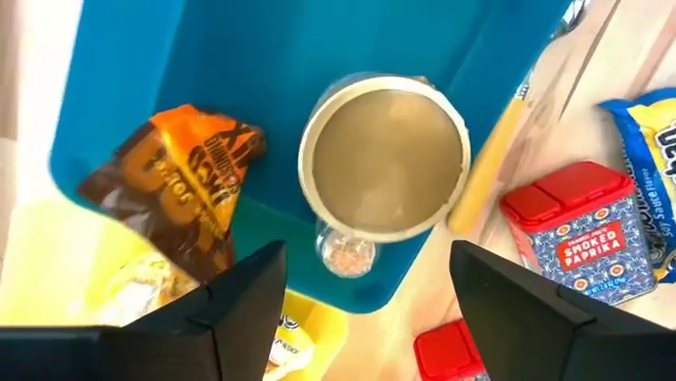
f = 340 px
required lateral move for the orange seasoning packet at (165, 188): left
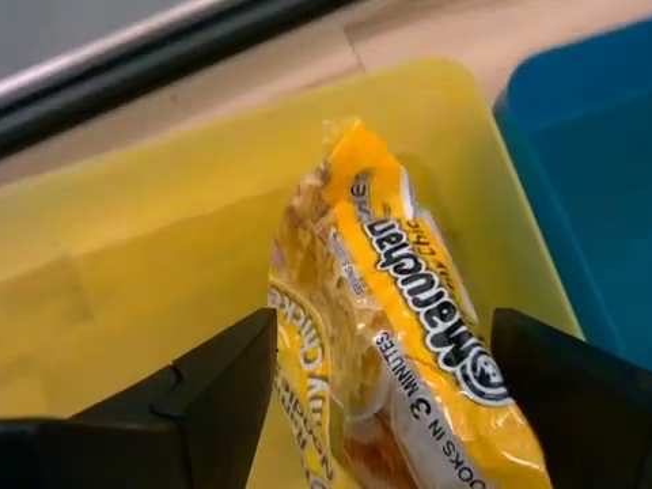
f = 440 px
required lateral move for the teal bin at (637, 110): right
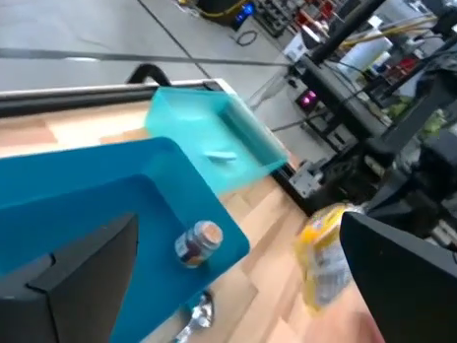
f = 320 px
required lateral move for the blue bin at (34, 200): left
